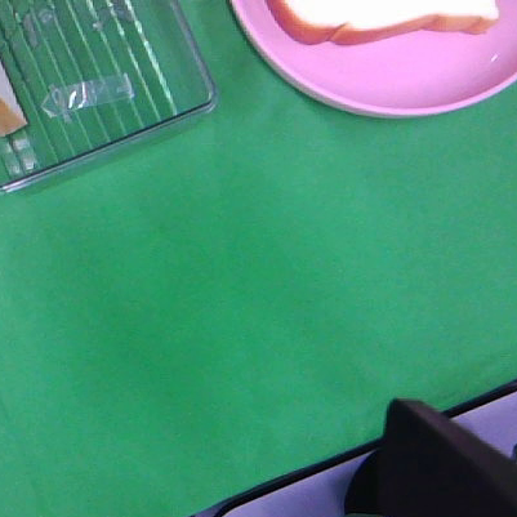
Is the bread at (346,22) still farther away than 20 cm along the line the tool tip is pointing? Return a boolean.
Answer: true
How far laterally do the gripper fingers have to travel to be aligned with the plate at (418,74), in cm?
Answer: Maybe 15.8 cm to the right.
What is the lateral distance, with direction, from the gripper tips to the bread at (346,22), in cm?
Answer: Just about 10.8 cm to the right.
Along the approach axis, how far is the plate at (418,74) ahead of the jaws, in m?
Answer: 0.308 m more.
